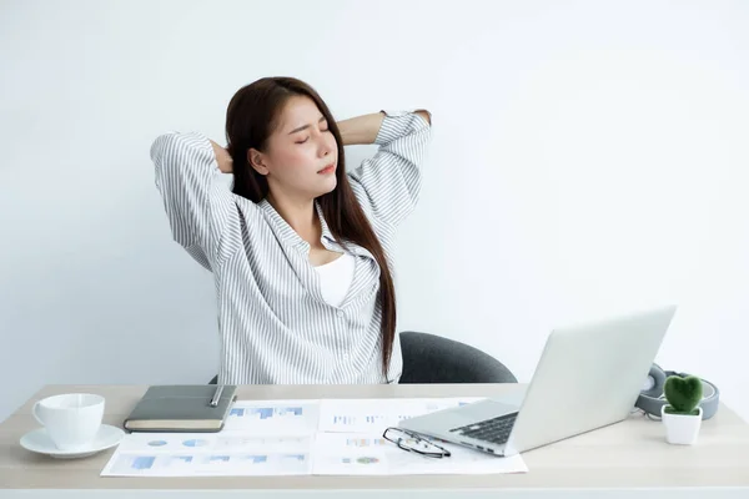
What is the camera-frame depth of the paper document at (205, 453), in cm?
144.5
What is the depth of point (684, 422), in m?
1.505
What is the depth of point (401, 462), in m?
1.424
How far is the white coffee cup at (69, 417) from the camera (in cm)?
141.8
